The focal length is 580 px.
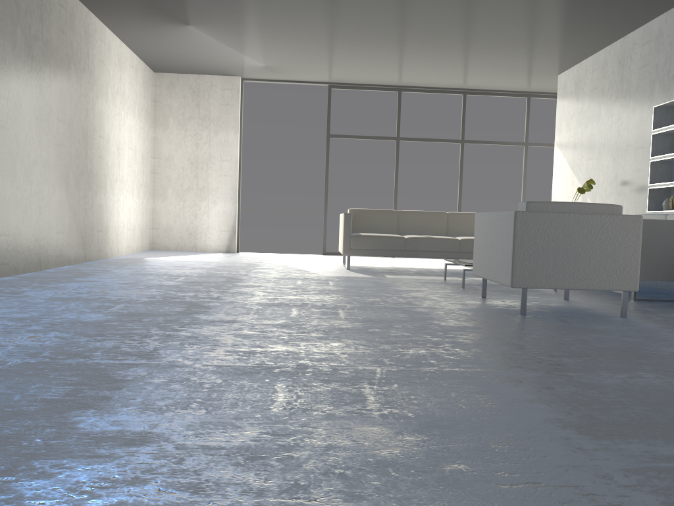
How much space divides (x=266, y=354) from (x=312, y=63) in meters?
5.99

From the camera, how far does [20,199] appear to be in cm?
452

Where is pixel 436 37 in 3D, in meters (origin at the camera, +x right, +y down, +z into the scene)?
(1.06, -2.30, 6.26)

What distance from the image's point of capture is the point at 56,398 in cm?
156

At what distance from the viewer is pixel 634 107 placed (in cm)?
578

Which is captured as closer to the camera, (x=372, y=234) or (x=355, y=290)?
(x=355, y=290)

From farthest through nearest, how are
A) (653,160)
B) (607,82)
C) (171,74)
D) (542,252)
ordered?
(171,74)
(607,82)
(653,160)
(542,252)

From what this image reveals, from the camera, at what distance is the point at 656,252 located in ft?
13.6

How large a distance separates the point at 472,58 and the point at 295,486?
22.0 feet

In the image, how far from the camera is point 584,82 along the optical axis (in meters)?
6.85

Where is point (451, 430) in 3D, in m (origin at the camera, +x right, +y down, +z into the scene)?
(0.28, 0.43, 1.42)

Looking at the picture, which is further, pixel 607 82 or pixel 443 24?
pixel 607 82

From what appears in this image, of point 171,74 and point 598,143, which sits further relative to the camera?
point 171,74

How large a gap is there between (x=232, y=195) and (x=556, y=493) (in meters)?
7.59

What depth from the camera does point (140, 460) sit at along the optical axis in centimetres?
118

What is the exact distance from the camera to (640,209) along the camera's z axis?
221 inches

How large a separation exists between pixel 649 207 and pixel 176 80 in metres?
6.20

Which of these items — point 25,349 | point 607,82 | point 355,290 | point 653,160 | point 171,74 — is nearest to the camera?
point 25,349

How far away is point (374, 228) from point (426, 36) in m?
2.15

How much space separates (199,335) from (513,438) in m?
1.46

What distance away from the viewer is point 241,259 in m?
7.14

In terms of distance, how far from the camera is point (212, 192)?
8326 millimetres

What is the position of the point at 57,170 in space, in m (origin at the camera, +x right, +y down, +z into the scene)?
(-2.47, -0.73, 5.17)
